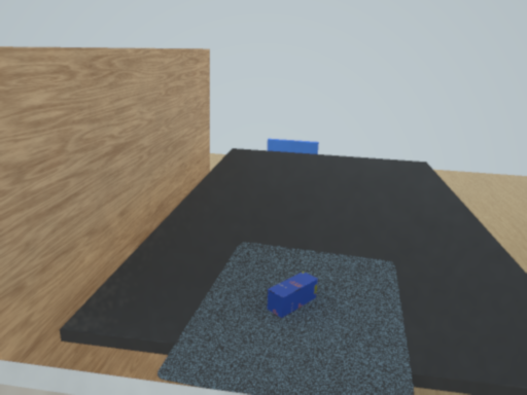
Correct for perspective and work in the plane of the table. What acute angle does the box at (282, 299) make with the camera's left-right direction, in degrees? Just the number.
45
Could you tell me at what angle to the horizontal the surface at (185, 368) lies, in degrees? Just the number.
0
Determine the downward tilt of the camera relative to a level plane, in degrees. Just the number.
19
